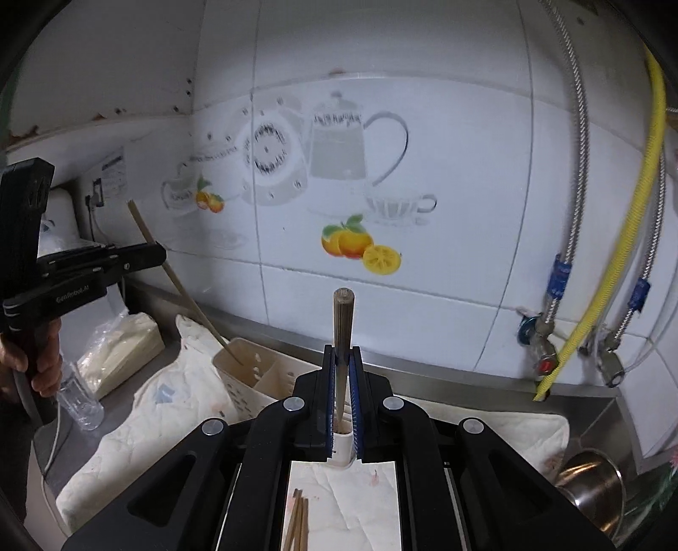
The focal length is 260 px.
Which is the far one, the spot at pixel (331,221) or the spot at pixel (481,174)?
Answer:
The spot at pixel (331,221)
Which is the more faraway one, the spot at pixel (138,407) or the spot at pixel (357,510)?
Answer:
The spot at pixel (138,407)
How far does the spot at pixel (392,169) lie from the point of view of this shot?
Answer:
Approximately 9.9 inches
dist the spot at pixel (357,510) to the spot at pixel (491,338)?
Answer:
Approximately 11.3 inches
Depth to the spot at pixel (370,103), please.
Answer:
Approximately 8.8 inches
How far is the spot at pixel (331,221) located from the spot at pixel (392,169)?
Answer:
Approximately 3.8 inches
Camera distance of the spot at pixel (491,338)?
Answer:
Approximately 11.6 inches
